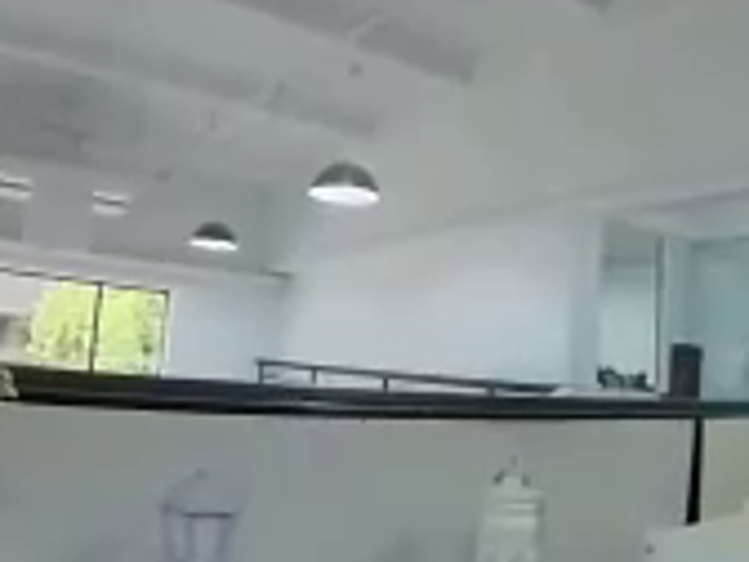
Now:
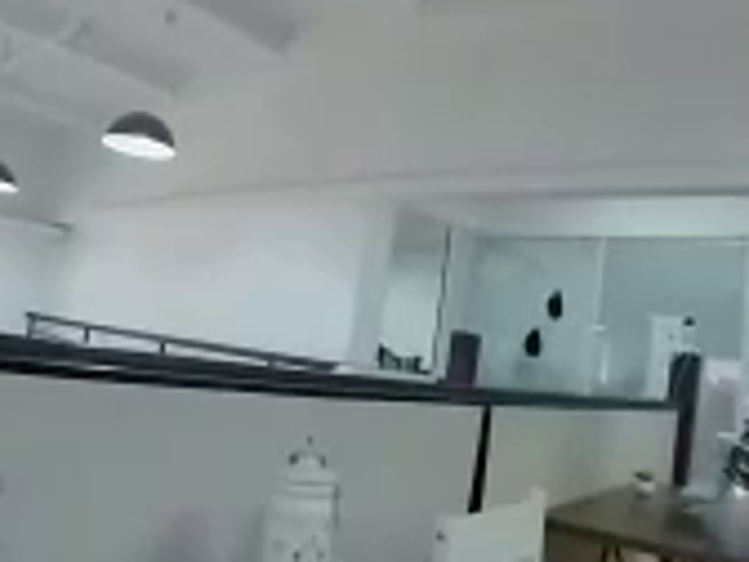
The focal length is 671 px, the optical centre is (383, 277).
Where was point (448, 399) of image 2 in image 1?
[655, 413]
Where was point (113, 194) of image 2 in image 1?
[327, 241]
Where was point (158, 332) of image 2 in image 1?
[381, 368]
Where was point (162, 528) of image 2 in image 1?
[383, 546]
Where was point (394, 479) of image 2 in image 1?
[604, 494]
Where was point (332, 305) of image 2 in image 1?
[546, 328]
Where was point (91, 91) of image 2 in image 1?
[294, 148]
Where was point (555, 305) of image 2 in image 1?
out of view
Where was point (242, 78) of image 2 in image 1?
[434, 115]
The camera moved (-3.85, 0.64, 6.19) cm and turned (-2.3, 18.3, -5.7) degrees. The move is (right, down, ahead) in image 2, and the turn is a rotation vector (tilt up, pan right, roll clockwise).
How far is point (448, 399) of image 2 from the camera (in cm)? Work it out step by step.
Match in image 1: (655, 413)
Lens distortion: too large to triangulate
Depth by eye ≈ 120.9 cm
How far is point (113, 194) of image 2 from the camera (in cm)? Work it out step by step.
Match in image 1: (327, 241)
Lens distortion: too large to triangulate
Depth by eye ≈ 582.2 cm
